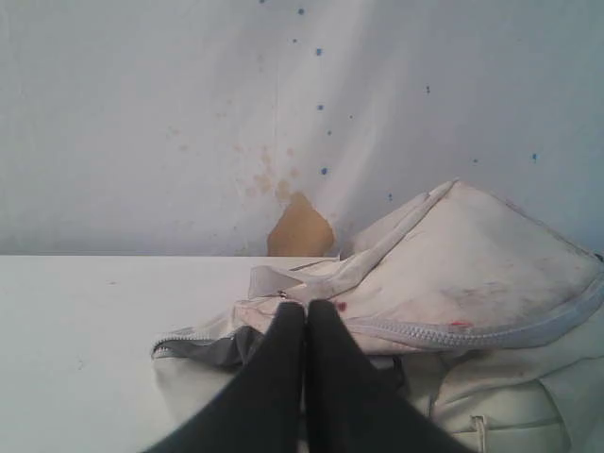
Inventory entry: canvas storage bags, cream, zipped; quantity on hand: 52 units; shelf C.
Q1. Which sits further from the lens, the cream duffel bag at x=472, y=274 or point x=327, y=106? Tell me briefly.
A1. The more distant is point x=327, y=106.

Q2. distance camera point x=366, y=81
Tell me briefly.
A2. Its depth is about 0.71 m.

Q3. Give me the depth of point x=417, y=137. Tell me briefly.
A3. About 0.73 m from the camera.

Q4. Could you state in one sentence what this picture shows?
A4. The picture shows a crumpled, cream-coloured fabric item with zips resting on a white surface against a pale, marked wall.

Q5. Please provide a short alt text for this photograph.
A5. Cream zipped fabric item on a white surface beside a spotted pale wall.

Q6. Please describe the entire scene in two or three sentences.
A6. A cream-coloured fabric item with zips, resembling a bag, lies slumped on a white surface in front of a pale wall. The wall bears scattered dark spots and a tan patch near the top edge of the surface. A dark, blurred shape, probably part of the gripper, rises from the bottom of the view.

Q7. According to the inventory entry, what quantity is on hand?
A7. 52 units

